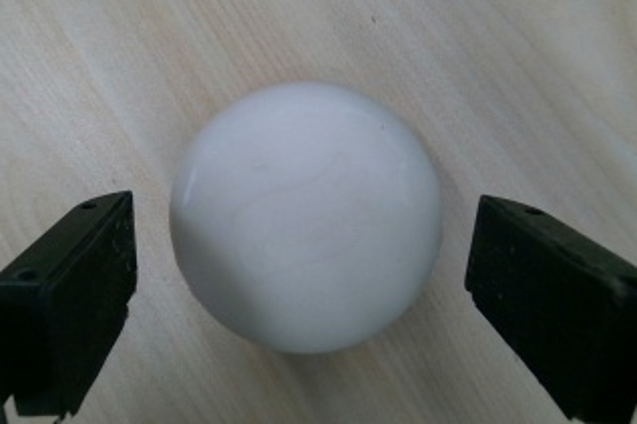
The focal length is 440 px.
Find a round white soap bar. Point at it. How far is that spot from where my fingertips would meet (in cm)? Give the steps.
Where the fingertips would meet: at (293, 208), depth ≈ 11.2 cm
Round white soap bar: at (304, 197), depth ≈ 9.6 cm
Ahead = object depth − fingertip depth = 9.6 − 11.2 = -1.6 cm
Right of the fingertips ≈ 0.1 cm
Down from the fingertips ≈ -0.3 cm
Straight-line distance = √(ahead² + right² + down²) = √((-1.6)² + 0.1² + (-0.3)²) = 1.6 cm
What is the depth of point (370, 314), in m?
0.10
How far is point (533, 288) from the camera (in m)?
0.07
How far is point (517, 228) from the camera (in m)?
0.08
